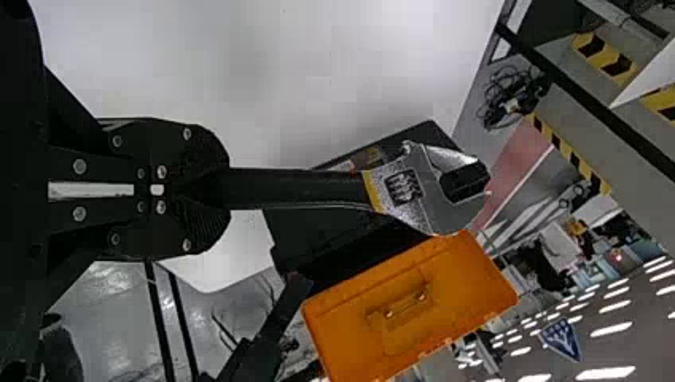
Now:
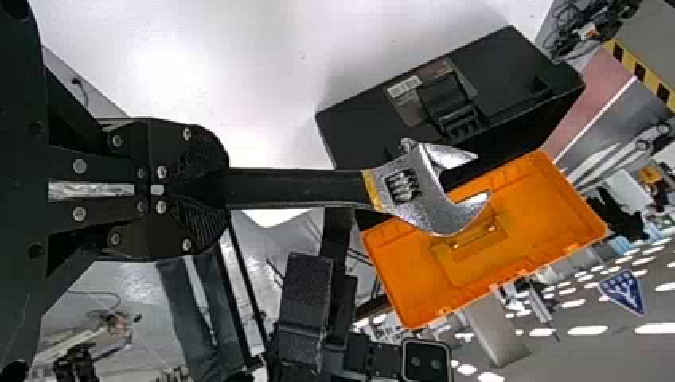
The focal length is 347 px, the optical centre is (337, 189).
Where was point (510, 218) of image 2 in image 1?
[437, 287]
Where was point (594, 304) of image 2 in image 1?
[539, 352]
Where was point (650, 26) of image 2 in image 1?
[559, 105]
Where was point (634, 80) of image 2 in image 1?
[552, 147]
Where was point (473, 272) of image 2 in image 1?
[405, 341]
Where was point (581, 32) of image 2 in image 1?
[507, 106]
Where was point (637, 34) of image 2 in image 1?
[551, 111]
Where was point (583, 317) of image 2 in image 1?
[529, 366]
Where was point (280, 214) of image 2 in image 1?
[222, 280]
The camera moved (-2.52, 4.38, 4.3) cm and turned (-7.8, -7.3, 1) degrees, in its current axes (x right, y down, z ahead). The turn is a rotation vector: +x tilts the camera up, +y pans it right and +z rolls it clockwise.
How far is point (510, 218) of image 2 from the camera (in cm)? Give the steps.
Same point in image 1: (437, 287)
Lens distortion: small
With the camera's turn undone = (437, 287) rotated by (7.8, 7.3, -1) degrees = (485, 239)
Parallax in x = 485 − 510 = -25 px
Pixels from centre = 485 − 337 = 148 px
Depth = (focal length × move right − pixels from centre × move ahead) / parallax = (347 × (-2.52) − 148 × 4.3) / (-25) = (-874.44 − 636.4) / (-25) = -1510.84 / (-25) = 60.4 cm
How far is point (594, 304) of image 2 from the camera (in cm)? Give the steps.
Same point in image 1: (539, 352)
Lens distortion: small
With the camera's turn undone = (539, 352) rotated by (7.8, 7.3, -1) degrees = (592, 305)
Parallax in x = 592 − 594 = -2 px, too small to triangulate
Depth ≈ 751.2 cm
